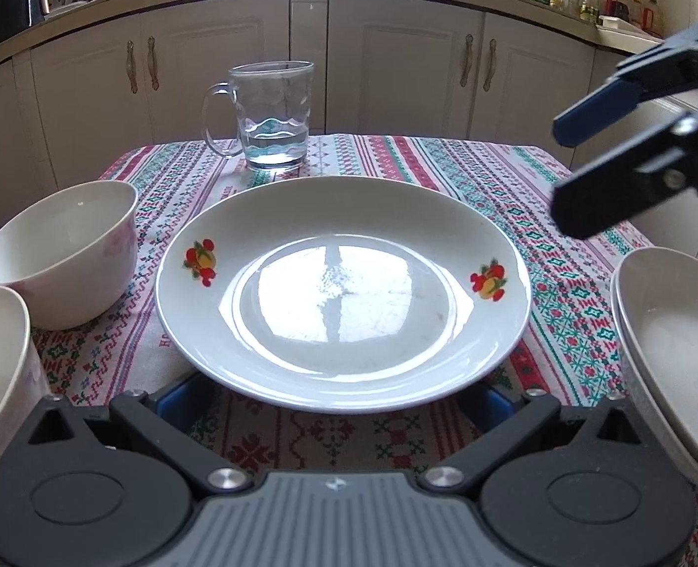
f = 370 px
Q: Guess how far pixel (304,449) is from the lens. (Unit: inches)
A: 5 in
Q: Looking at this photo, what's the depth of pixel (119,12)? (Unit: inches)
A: 23 in
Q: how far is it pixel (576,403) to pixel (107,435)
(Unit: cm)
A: 19 cm
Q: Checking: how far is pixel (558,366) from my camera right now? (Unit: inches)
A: 6 in
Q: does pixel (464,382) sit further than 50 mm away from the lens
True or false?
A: True
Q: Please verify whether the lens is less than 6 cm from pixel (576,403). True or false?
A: False
